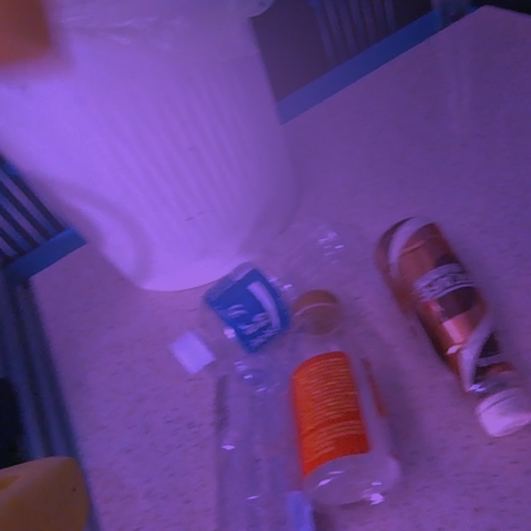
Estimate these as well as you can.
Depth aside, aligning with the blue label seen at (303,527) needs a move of 16 mm left and 182 mm down.
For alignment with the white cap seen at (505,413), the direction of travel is right.
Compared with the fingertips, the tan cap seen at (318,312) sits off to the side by 8 mm left.
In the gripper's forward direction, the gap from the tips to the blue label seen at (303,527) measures 137 mm.
